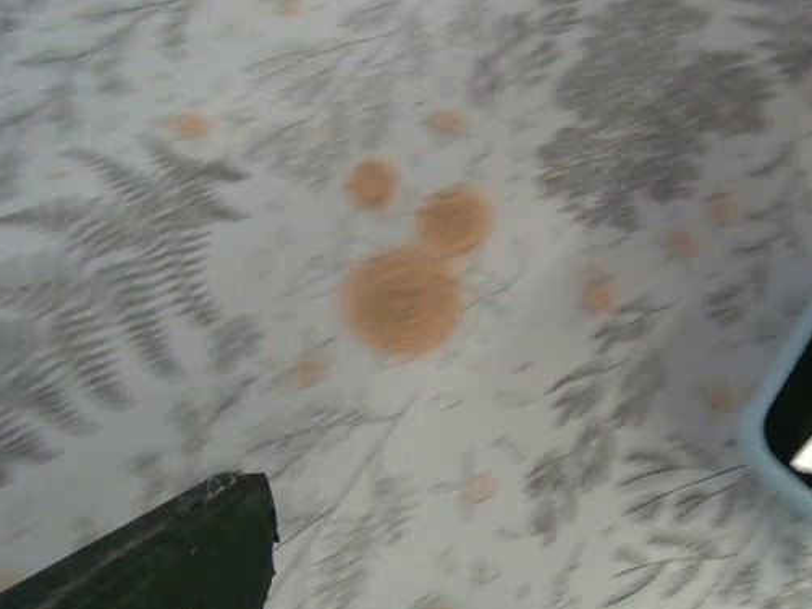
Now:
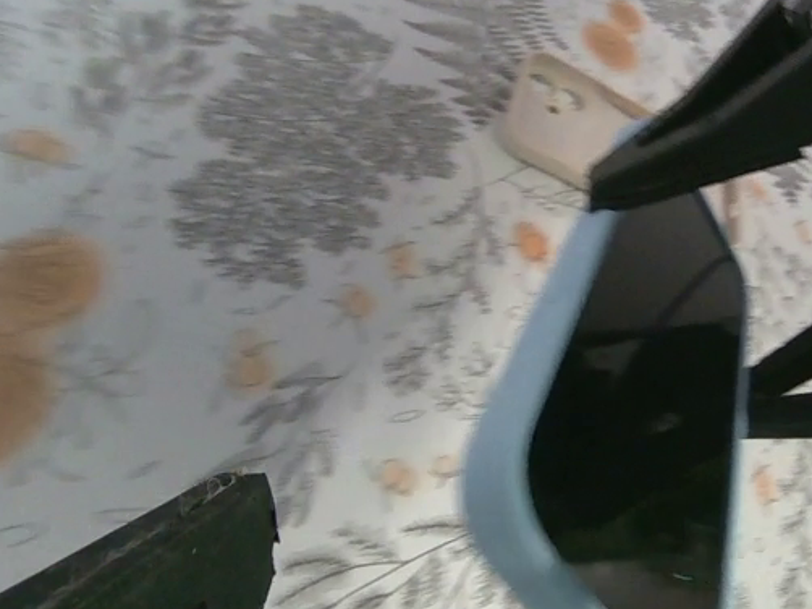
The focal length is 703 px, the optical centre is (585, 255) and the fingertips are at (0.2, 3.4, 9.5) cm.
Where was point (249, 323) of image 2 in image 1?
[595, 259]
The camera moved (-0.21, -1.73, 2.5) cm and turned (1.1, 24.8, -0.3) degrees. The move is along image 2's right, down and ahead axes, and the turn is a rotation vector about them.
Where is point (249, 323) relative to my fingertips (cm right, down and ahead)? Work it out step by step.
In image 1: (595, 259)
Lens distortion: small
Corrected for the turn = (595, 259) rotated by (-1.1, -24.8, 0.3) degrees = (272, 273)
Parallax in y = 273 - 323 = -50 px
Pixels from centre = 273 - 255 = 18 px
Depth = (focal length * move down - pixels from centre * move ahead) / parallax = (703 * (-1.73) - 18 * 2.5) / (-50) = (-1216.19 - 45) / (-50) = -1261.19 / (-50) = 25.2 cm
Right of the camera = (x - centre x) * depth / focal length = (249 - 585) * 25.2 / 703 = -12.0 cm
Down from the camera = (y - centre y) * depth / focal length = (323 - 255) * 25.2 / 703 = 2.4 cm
From the fingertips = (right, down, depth) - fingertips = (-12.0, 2.4, 25.2) - (0.2, 3.4, 9.5) = (-12.2, -1.0, 15.7) cm
Would closing now pinch that exact spot? no
